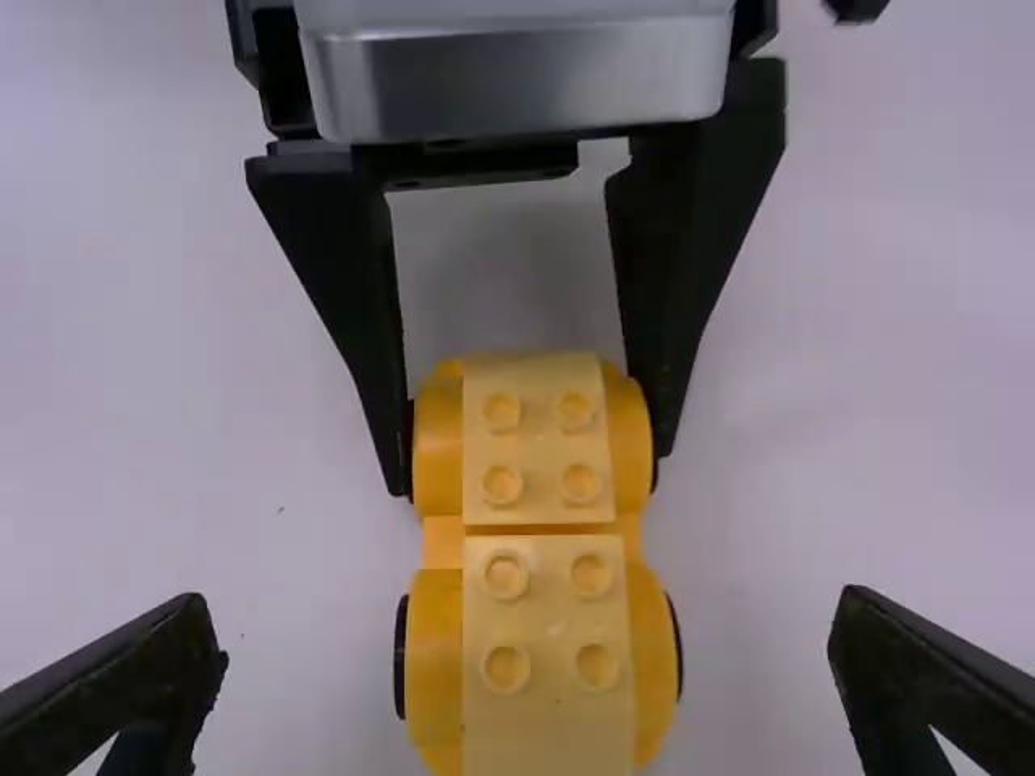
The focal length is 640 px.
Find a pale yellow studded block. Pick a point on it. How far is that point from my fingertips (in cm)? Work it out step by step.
Where the fingertips would meet: at (524, 627), depth ≈ 9.5 cm
Pale yellow studded block: at (537, 453), depth ≈ 13.4 cm
Ahead = object depth − fingertip depth = 13.4 − 9.5 = 3.9 cm
Right of the fingertips ≈ 0.3 cm
Down from the fingertips ≈ -2.3 cm
Distance = √(ahead² + right² + down²) = √(3.9² + 0.3² + (-2.3)²) = 4.5 cm
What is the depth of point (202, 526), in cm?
16.5
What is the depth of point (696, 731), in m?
0.15
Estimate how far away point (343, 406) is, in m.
0.18
